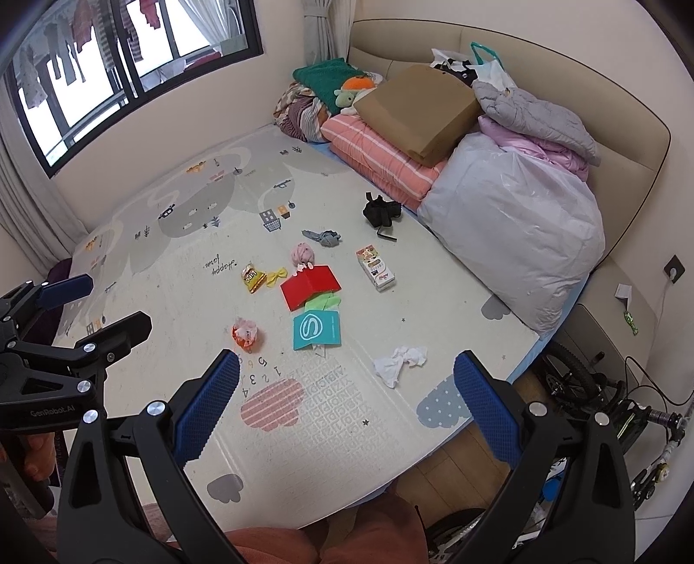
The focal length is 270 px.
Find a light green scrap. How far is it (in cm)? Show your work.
Position in the image: (323, 302)
Edges: (306, 303), (340, 300)
Apparent size = √((340 − 306)² + (303 − 300)²) = 34 px
Physical size ≈ 8.8 cm
Depth = focal length × physical size ÷ apparent size = 270 × 8.8 ÷ 34 = 69.9 cm
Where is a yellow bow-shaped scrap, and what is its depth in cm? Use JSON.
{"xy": [276, 277], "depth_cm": 73.2}
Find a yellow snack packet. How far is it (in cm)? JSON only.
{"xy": [252, 278], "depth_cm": 71.5}
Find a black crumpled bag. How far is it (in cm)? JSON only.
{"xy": [382, 211], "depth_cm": 76.6}
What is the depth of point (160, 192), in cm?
111.8
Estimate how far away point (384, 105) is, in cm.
75.1
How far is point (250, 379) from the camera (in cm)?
57.4
